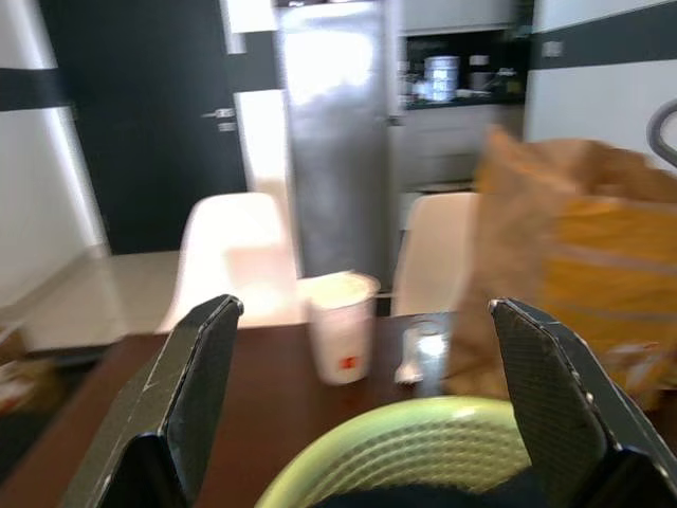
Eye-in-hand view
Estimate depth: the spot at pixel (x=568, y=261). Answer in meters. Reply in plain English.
The estimated depth of the spot at pixel (x=568, y=261) from the camera is 0.341 meters.
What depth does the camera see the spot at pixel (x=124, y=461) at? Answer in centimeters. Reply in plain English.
Relative to the camera, the spot at pixel (x=124, y=461) sits at a depth of 6.2 centimeters.
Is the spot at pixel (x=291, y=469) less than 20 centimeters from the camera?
nope
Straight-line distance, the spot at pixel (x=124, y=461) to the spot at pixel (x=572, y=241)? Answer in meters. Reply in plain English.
Going straight from the spot at pixel (x=124, y=461) to the spot at pixel (x=572, y=241) covers 0.348 meters.
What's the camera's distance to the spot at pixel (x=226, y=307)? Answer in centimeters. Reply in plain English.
Along the camera's viewing axis, the spot at pixel (x=226, y=307) is 10.0 centimeters out.
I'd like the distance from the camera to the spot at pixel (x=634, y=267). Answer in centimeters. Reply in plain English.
The spot at pixel (x=634, y=267) sits 32.4 centimeters from the camera.
